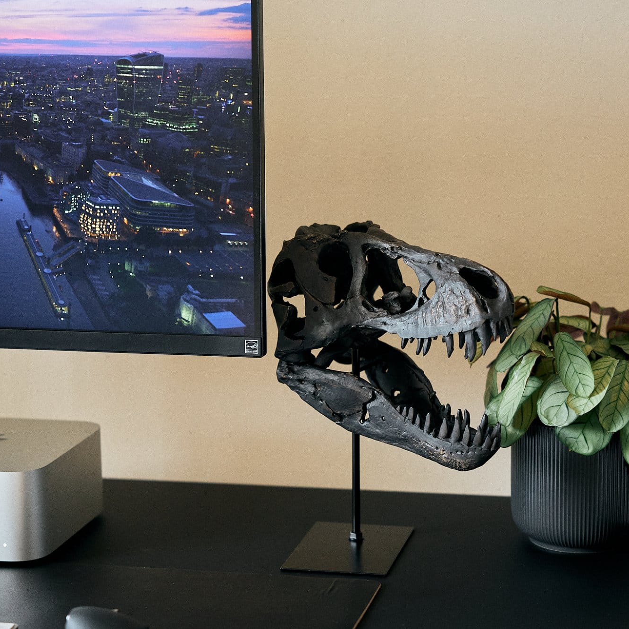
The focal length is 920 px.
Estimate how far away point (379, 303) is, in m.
0.989
